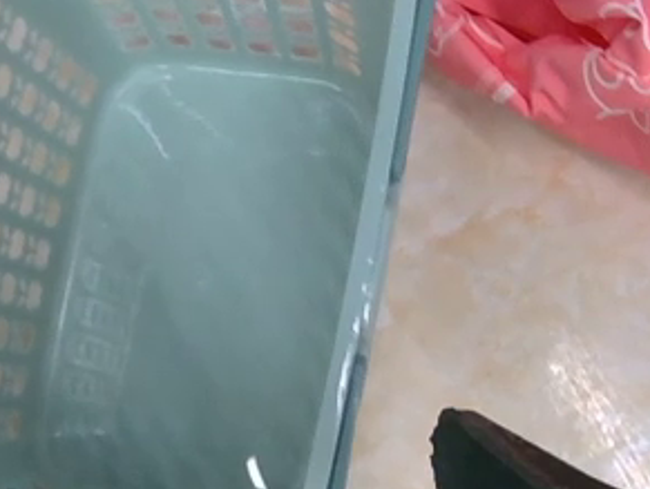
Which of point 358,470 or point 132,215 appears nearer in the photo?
point 358,470

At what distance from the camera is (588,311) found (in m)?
0.429

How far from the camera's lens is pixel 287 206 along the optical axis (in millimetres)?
455

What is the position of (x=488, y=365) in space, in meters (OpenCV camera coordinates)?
(0.077, 0.058, 0.429)

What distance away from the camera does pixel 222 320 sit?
0.447m

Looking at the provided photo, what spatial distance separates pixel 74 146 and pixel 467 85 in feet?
0.662

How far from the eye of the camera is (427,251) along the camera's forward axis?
442 mm

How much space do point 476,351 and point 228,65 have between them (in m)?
0.194

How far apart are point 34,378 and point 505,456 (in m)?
0.373

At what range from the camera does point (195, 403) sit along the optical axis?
44.0cm

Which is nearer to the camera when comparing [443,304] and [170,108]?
[443,304]

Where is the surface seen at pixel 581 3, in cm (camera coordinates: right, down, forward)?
(9.8, -9.3, 36.2)

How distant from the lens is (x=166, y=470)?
1.425 ft

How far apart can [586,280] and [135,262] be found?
8.85 inches

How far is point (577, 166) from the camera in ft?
1.453

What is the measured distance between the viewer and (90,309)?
1.497ft

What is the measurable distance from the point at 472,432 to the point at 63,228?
14.38 inches

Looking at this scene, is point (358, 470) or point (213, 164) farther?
point (213, 164)

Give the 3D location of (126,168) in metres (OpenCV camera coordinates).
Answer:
(-0.108, -0.041, 0.470)

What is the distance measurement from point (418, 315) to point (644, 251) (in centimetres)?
10.8

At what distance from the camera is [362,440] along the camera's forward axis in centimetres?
42.7
